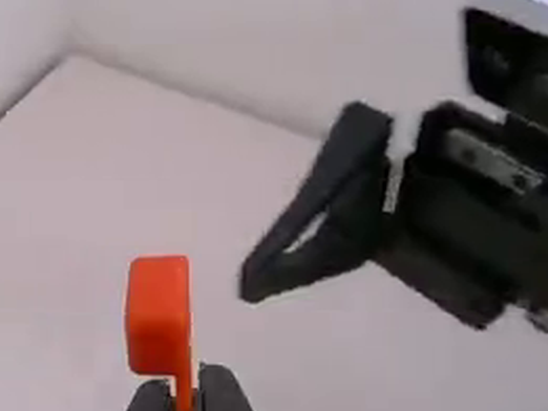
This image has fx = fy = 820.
Need to know the nearer one: the spot at (257,53) or the spot at (234,233).
A) the spot at (257,53) B) the spot at (234,233)
B
Which is farther out, the spot at (389,11) or the spot at (414,240)?
A) the spot at (414,240) B) the spot at (389,11)
B
Between the spot at (513,1) and the spot at (143,227), which is further from where the shot was taken?
A) the spot at (513,1) B) the spot at (143,227)
B
What distance separates the spot at (332,338) from the camera?
A) 752 millimetres B) 1320 millimetres
A
